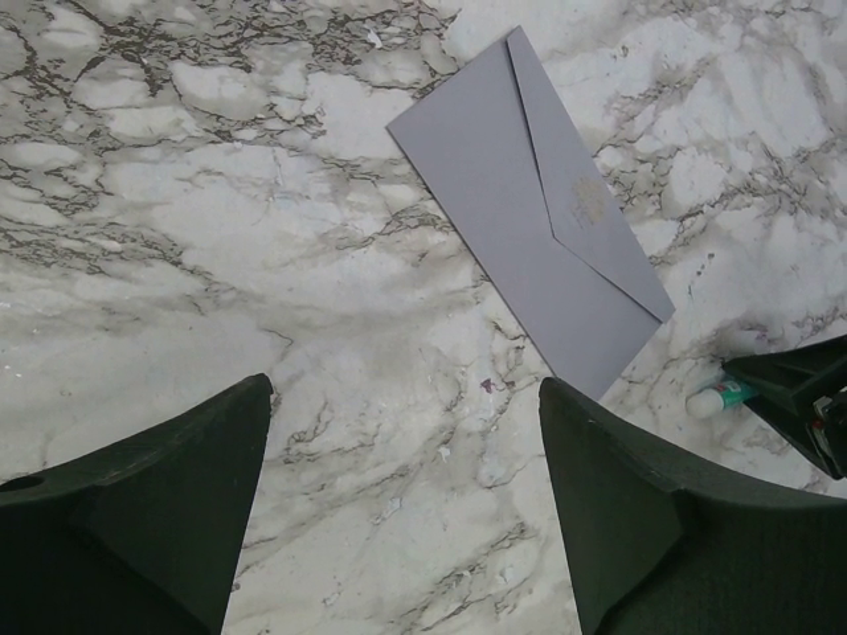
Looking at this photo, what's the depth of the grey-lilac envelope in centimetres? Leave out the unit.
31.7
hmm, the grey-lilac envelope... left of my hand or right?
right
